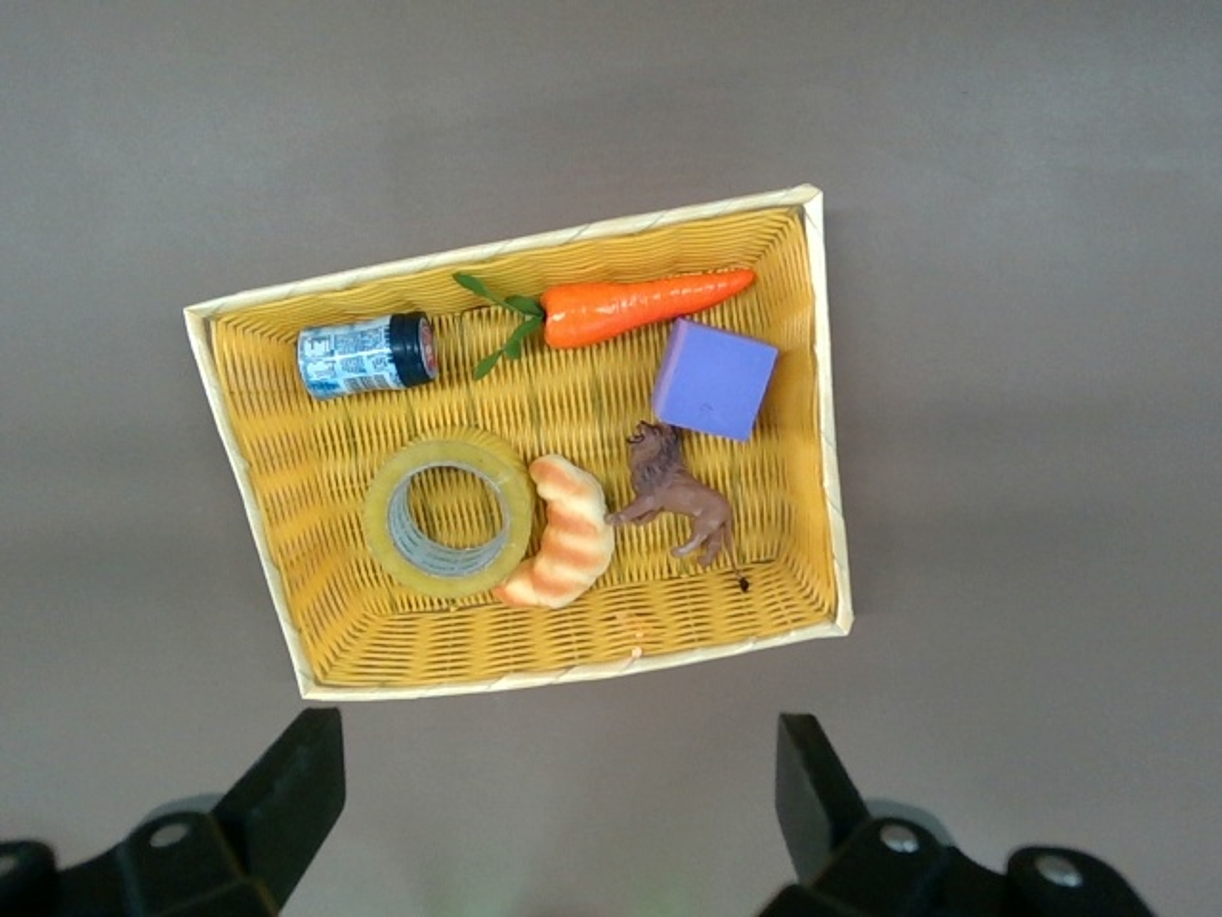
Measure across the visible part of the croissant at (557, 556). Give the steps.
True span ≈ 10.1 cm
Opposite edges: (544, 606), (582, 470)
Apparent span = √((582 - 544)² + (606 - 470)²) = 141 px
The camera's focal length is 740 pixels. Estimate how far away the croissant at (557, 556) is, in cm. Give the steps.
Depth = focal length · true span / apparent span = 740 · 10.1 / 141 = 53.0 cm
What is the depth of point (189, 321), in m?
0.448
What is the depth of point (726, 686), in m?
0.581
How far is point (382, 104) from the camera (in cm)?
47.7
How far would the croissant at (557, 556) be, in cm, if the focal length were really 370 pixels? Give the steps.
Depth = focal length · true span / apparent span = 370 · 10.1 / 141 = 26.5 cm
